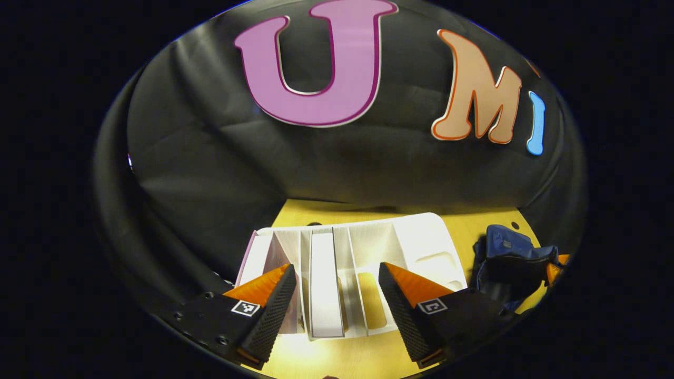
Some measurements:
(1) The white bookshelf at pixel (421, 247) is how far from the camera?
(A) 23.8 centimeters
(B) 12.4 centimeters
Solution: A
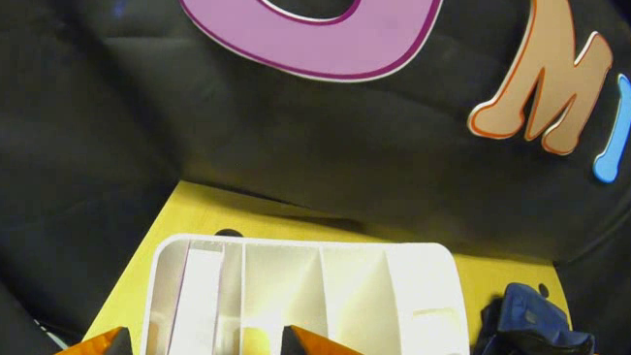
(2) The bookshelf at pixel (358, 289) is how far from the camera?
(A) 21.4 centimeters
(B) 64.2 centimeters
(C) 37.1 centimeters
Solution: C
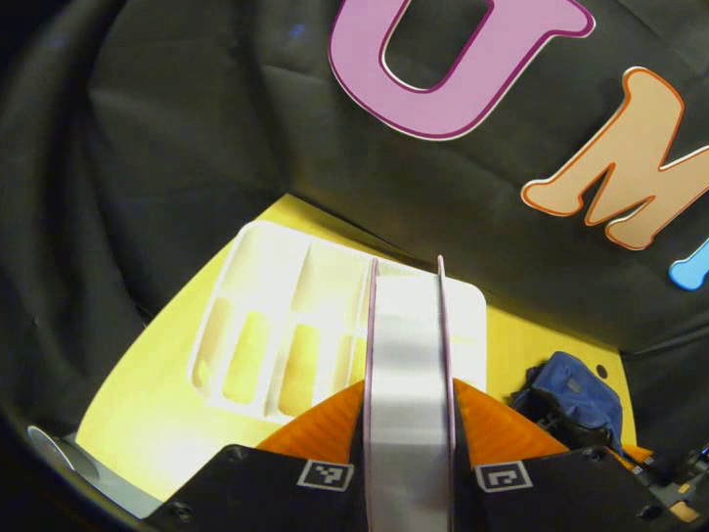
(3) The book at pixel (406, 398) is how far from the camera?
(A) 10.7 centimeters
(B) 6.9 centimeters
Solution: A
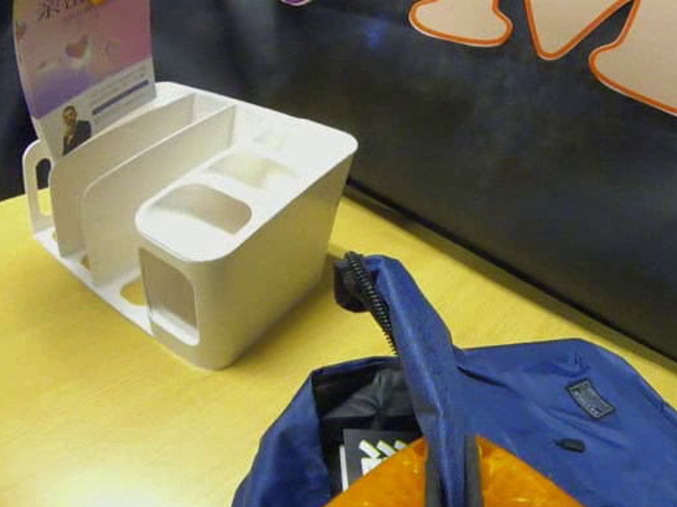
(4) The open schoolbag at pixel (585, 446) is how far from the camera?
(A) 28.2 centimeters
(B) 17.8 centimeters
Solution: A
